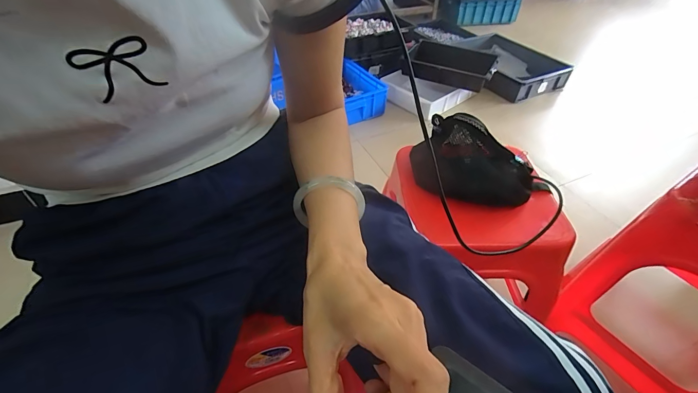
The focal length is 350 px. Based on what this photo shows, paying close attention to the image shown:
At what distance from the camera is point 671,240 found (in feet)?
2.16

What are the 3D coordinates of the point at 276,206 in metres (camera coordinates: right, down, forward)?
(-0.082, 0.011, 0.400)

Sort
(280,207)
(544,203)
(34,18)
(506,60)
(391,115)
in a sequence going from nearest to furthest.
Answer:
(34,18), (280,207), (544,203), (391,115), (506,60)

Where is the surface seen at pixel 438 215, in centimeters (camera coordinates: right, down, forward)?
(16.1, 3.4, 63.5)

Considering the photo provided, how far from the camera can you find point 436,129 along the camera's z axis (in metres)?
0.68

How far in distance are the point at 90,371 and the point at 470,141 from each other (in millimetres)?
579

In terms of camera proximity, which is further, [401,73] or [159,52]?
[401,73]

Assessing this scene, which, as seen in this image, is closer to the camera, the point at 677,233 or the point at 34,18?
the point at 34,18

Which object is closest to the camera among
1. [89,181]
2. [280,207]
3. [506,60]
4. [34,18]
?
[34,18]

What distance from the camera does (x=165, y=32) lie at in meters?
0.19

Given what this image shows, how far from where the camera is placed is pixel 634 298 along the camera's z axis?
104.1cm

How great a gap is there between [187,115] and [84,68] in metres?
0.08

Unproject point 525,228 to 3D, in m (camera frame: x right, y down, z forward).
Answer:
(0.312, 0.056, 0.622)

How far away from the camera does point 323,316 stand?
0.720ft

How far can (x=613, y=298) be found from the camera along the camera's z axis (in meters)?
1.05

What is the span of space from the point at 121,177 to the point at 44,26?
14.6cm

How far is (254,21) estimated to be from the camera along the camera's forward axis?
0.24 meters

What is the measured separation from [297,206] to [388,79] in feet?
6.09

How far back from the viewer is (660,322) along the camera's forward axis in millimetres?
993

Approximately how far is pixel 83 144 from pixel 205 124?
9.1 centimetres

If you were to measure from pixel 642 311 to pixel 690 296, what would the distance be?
154mm

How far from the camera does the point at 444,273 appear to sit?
41.4 centimetres

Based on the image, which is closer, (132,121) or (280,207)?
(132,121)
